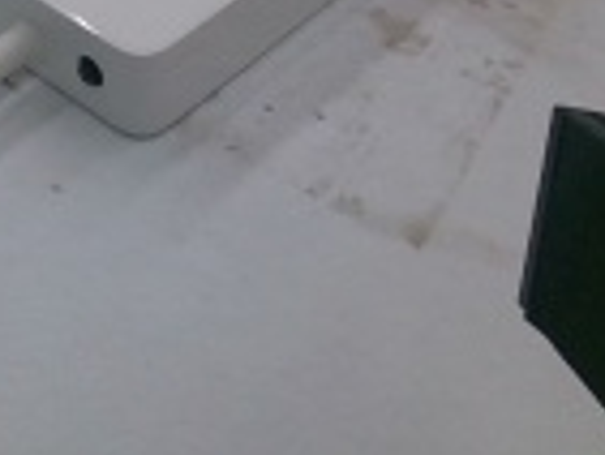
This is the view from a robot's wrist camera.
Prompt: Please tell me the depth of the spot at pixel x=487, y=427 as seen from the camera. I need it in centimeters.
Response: The depth is 21 cm.

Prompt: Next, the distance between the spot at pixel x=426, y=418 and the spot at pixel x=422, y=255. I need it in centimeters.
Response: It comes to 4 cm.

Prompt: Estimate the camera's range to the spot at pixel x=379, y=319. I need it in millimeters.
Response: Close to 220 mm.

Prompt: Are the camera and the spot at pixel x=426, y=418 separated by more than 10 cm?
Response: yep

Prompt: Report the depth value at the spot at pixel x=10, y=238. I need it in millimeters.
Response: Its depth is about 219 mm.

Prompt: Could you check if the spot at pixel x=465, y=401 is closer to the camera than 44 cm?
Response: yep

